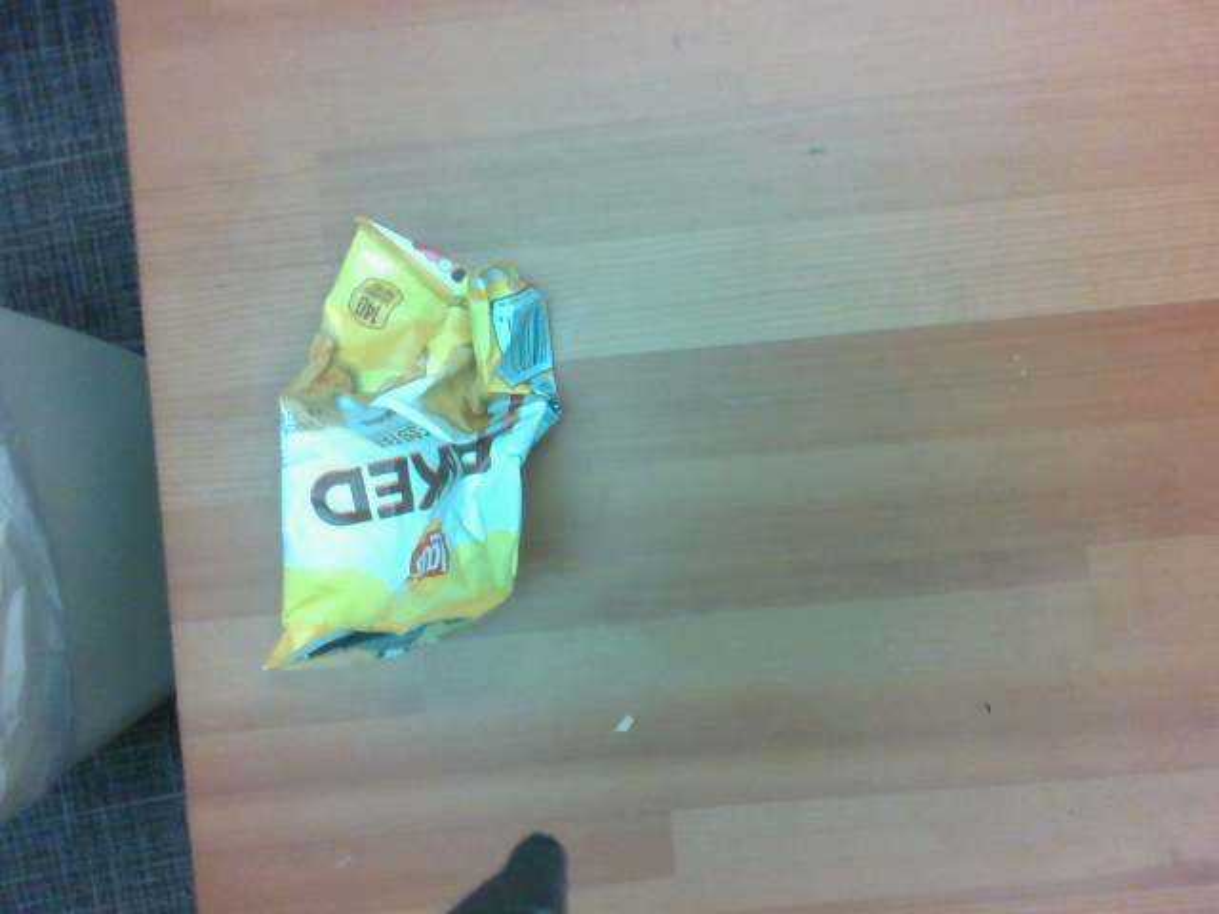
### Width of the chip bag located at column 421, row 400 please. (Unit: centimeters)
8.7 cm

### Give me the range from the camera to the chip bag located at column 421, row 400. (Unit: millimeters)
397 mm

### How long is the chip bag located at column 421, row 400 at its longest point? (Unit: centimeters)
14.7 cm

